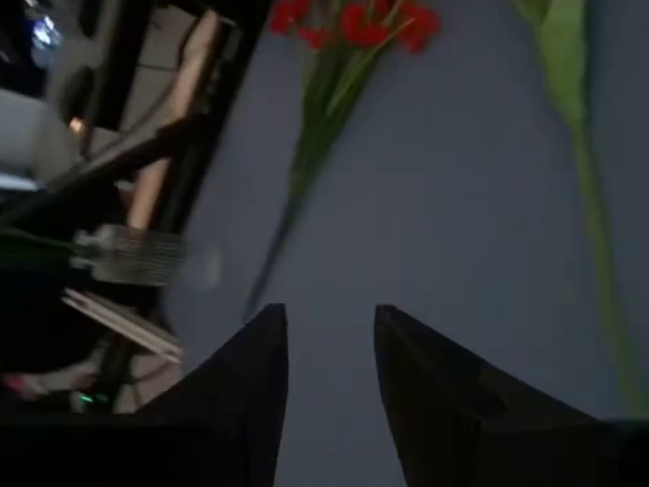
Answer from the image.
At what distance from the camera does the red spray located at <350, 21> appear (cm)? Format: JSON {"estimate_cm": 31.5}
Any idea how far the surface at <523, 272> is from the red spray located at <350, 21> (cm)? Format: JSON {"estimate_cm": 20.8}
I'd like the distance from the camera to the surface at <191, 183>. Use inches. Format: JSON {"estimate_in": 19.6}
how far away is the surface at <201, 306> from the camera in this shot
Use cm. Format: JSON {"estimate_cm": 46.1}
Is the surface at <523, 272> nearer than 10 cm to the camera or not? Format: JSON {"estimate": false}
